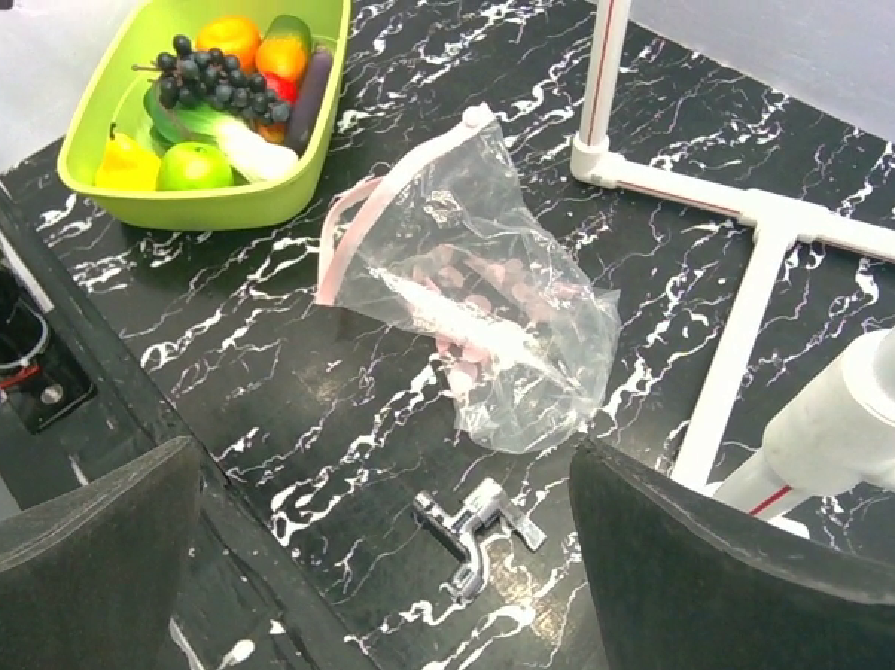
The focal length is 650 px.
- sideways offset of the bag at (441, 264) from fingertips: right 1.8 in
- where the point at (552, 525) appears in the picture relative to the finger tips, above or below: below
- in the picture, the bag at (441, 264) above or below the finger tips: above
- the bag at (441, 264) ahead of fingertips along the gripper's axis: 12.9 in
